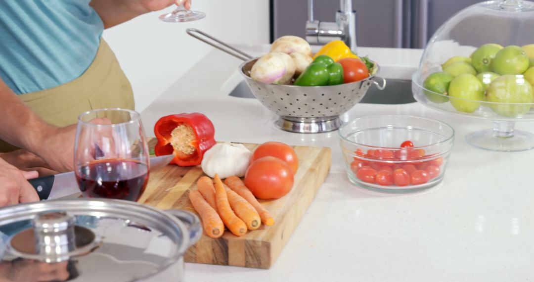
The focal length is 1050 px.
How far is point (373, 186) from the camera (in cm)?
178.3
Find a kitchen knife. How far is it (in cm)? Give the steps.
Location: (70, 181)
Edges: (35, 189), (172, 159)
Apparent span = √((172 - 35)² + (189 - 159)²) = 140 px
Actual span ≈ 21.2 cm
Depth = focal length × actual span / apparent span = 1050 × 21.2 / 140 = 159.0 cm
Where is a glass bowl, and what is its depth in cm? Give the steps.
Location: (395, 158)
Edges: (341, 150), (449, 153)
Apparent span = √((449 - 341)² + (153 - 150)²) = 108 px
Actual span ≈ 18.3 cm
Depth = focal length × actual span / apparent span = 1050 × 18.3 / 108 = 177.9 cm
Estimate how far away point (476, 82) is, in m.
1.912
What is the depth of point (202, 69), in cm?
267.3
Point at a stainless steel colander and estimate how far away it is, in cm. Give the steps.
Location: (299, 97)
Edges: (187, 31), (345, 112)
Apparent span = √((345 - 187)² + (112 - 31)²) = 178 px
Actual span ≈ 34.8 cm
Depth = focal length × actual span / apparent span = 1050 × 34.8 / 178 = 205.3 cm
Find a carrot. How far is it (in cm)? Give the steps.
Location: (227, 210)
Edges: (215, 174), (240, 235)
Apparent span = √((240 - 215)² + (235 - 174)²) = 66 px
Actual span ≈ 9.9 cm
Depth = focal length × actual span / apparent span = 1050 × 9.9 / 66 = 157.5 cm
